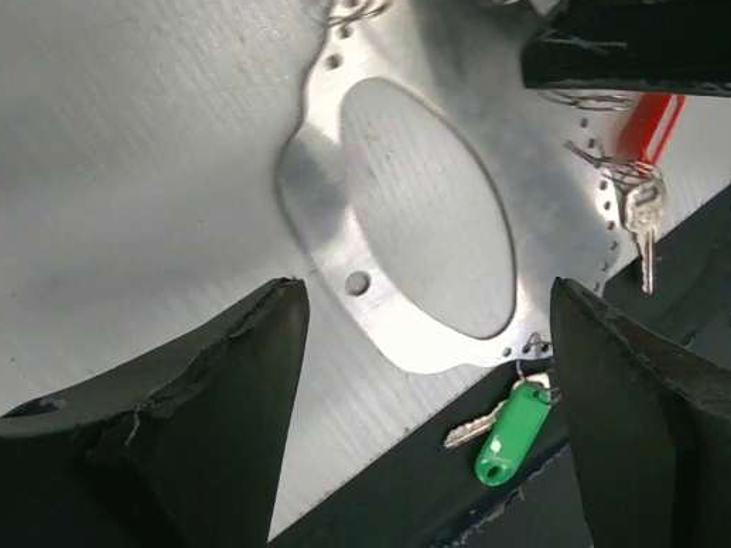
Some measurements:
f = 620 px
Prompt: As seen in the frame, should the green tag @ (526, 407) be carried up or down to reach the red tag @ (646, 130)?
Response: Up

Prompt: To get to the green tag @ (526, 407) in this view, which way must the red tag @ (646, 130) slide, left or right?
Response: Left

